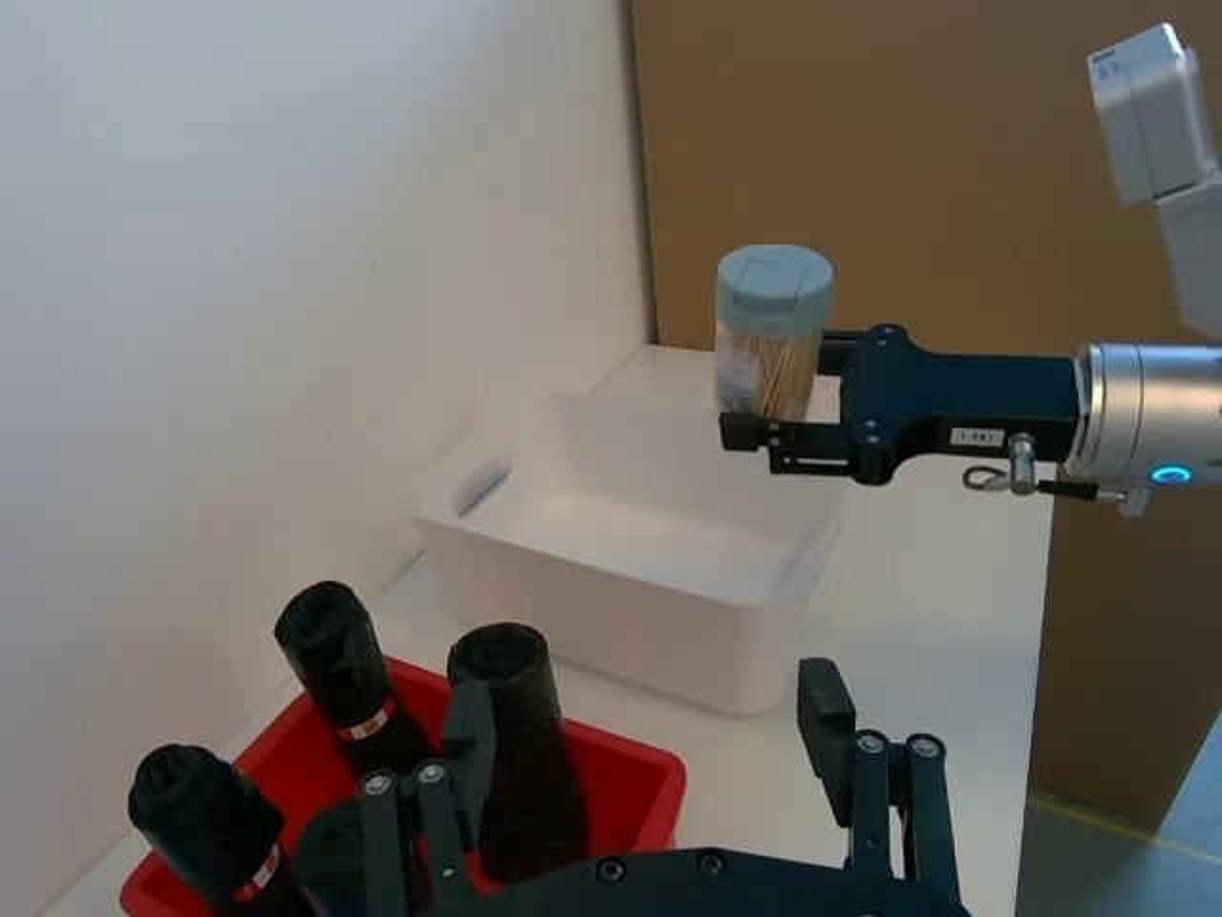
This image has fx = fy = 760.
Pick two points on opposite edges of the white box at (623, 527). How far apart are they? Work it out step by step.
Physical size ≈ 21.7 cm
Opposite edges: (578, 663), (664, 406)
Apparent size = √((664 − 578)² + (663 − 406)²) = 271 px
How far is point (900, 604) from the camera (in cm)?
56.9
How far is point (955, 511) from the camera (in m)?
0.655
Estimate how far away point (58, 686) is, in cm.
42.1
